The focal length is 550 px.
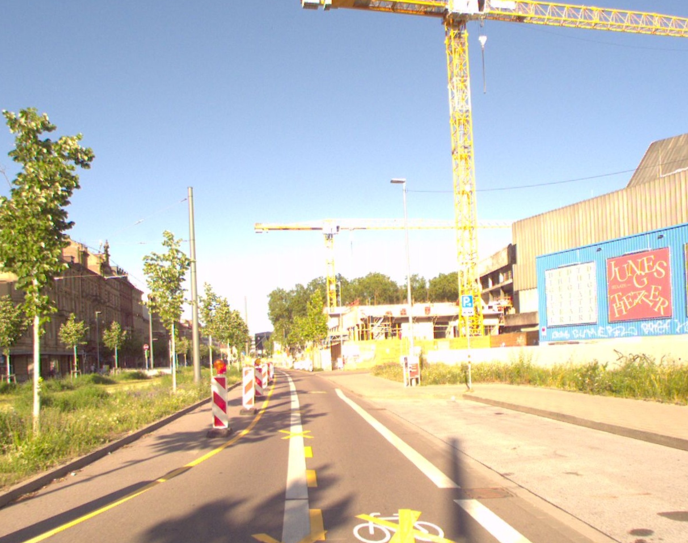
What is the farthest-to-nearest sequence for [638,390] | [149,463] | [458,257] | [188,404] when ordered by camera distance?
[458,257], [188,404], [638,390], [149,463]

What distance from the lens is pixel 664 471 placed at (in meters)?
6.20

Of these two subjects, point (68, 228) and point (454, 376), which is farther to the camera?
point (454, 376)

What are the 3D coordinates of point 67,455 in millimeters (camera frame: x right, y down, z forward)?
(-4031, 2643, 7657)

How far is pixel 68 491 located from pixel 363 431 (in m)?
5.98

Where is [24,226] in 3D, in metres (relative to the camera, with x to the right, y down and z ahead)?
(-5.53, -0.73, 9.69)

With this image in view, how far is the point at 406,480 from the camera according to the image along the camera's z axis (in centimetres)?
640

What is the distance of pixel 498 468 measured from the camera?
697cm

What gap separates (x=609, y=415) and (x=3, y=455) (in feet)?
32.8

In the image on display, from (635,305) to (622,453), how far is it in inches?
1289

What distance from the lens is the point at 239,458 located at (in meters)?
8.04

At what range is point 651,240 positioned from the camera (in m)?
35.9

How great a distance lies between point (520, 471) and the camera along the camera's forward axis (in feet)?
22.2

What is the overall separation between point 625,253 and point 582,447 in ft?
109

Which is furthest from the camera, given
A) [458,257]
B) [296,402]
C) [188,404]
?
[458,257]

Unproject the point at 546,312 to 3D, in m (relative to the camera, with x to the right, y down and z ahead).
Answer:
(15.65, 3.26, 42.77)

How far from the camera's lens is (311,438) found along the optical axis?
32.5ft

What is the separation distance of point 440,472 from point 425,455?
1307 mm

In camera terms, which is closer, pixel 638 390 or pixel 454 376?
pixel 638 390

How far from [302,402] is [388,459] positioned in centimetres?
1037

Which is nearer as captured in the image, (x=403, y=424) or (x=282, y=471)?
(x=282, y=471)

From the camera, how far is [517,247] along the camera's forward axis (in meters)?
72.0

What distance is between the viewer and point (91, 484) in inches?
255
